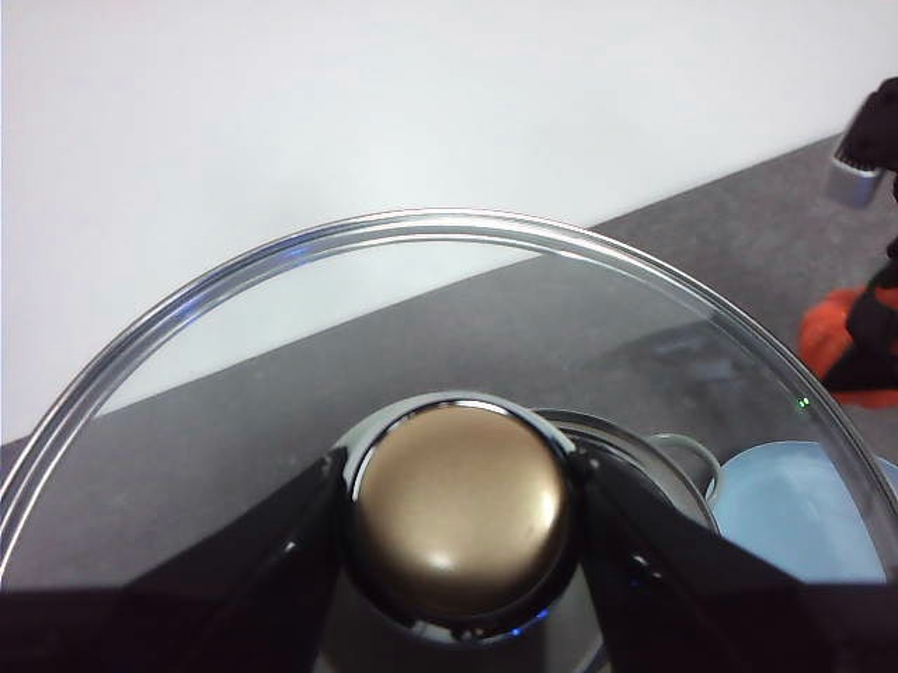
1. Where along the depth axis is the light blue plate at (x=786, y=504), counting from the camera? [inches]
From the viewpoint of this photo, the light blue plate at (x=786, y=504) is 20.9 inches away.
